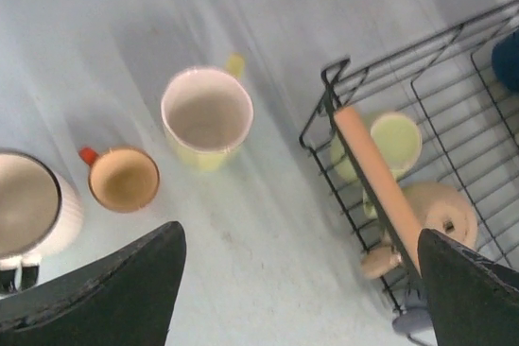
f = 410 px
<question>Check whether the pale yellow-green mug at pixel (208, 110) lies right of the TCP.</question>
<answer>no</answer>
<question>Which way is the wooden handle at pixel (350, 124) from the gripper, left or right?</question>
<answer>right</answer>
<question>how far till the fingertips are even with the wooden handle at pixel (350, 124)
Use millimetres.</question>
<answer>156 millimetres</answer>
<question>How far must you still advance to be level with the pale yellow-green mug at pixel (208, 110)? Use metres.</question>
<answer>0.256 metres</answer>
